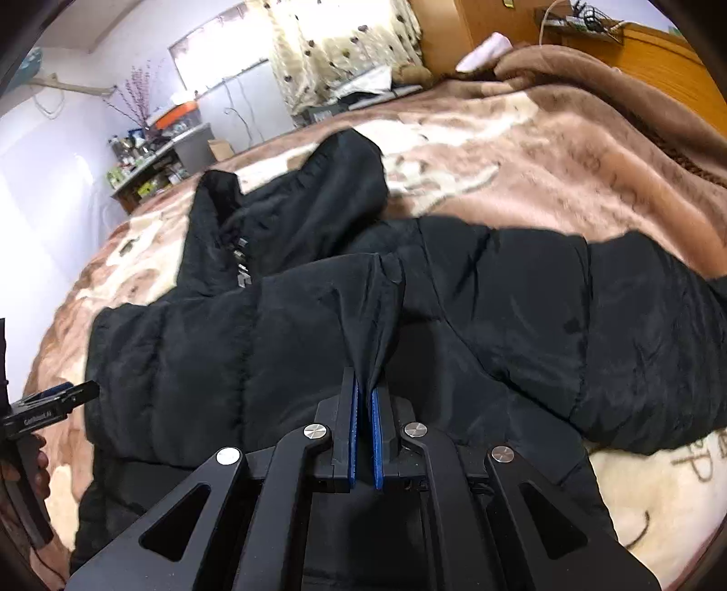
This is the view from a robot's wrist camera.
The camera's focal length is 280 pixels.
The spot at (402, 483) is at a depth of 2.6 inches.
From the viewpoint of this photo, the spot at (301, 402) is 6.1 inches away.
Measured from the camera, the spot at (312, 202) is 10.1 inches away.
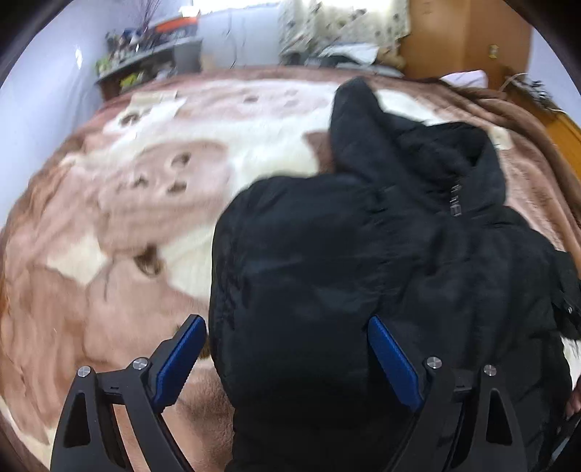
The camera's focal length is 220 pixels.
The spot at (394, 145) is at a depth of 9.1 inches.
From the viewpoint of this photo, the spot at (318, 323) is 4.9 inches away.
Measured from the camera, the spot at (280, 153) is 12.0 inches away.
